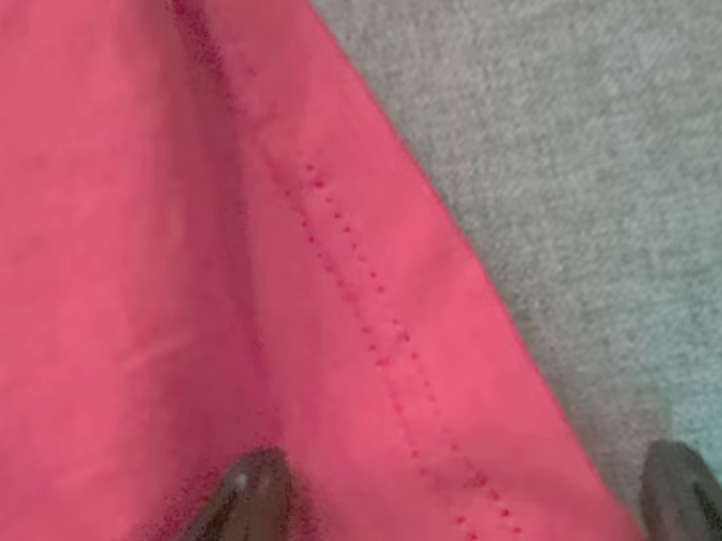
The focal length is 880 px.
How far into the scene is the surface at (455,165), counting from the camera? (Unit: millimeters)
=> About 115 mm.
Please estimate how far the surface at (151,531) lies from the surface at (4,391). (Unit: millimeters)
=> About 28 mm.
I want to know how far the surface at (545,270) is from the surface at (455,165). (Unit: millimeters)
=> About 19 mm.
